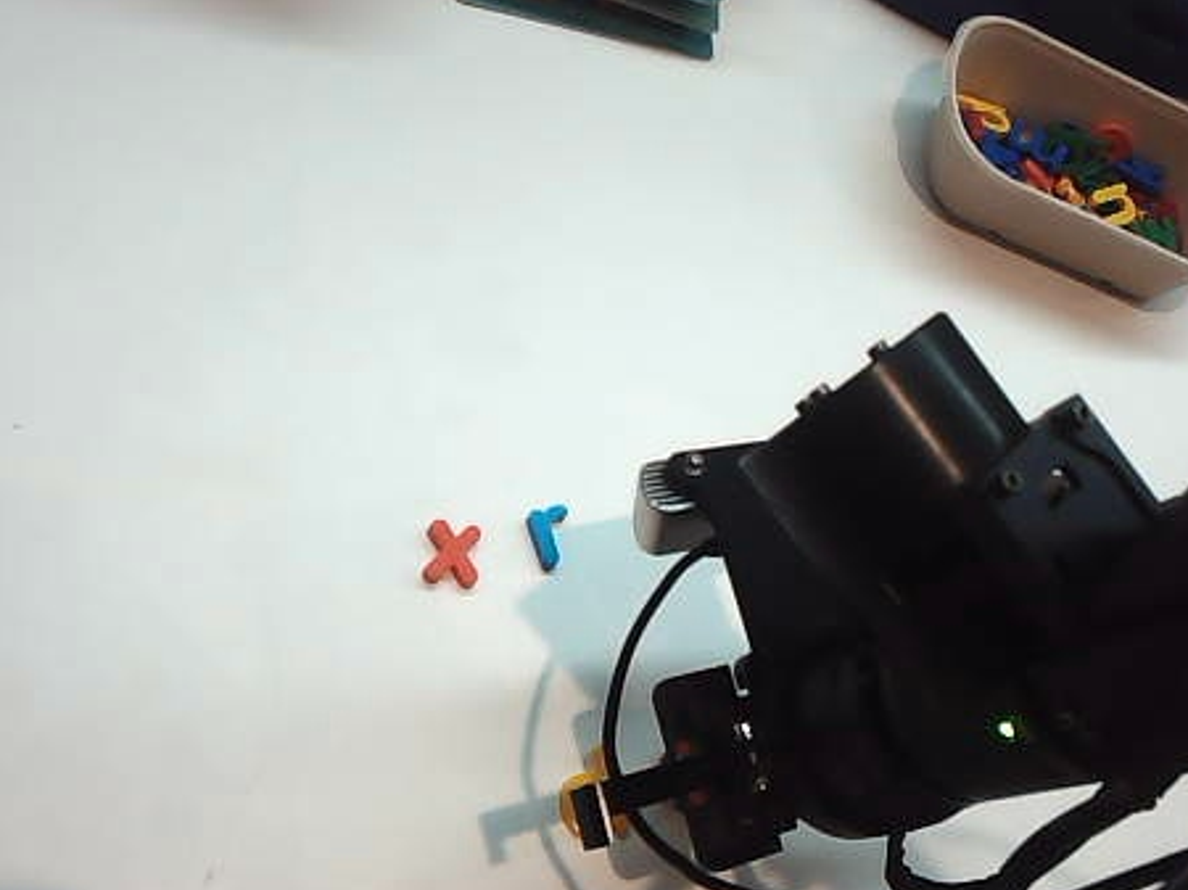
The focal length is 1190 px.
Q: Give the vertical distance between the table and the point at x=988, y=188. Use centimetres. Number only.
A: 3.5
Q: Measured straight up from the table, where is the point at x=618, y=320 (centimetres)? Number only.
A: 0.0
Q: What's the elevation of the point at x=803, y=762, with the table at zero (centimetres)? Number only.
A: 11.9
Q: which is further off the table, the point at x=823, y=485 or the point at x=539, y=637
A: point at x=823, y=485
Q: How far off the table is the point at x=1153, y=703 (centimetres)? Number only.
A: 24.9
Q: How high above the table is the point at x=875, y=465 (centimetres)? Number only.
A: 22.1
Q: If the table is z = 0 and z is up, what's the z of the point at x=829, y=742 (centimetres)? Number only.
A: 13.6
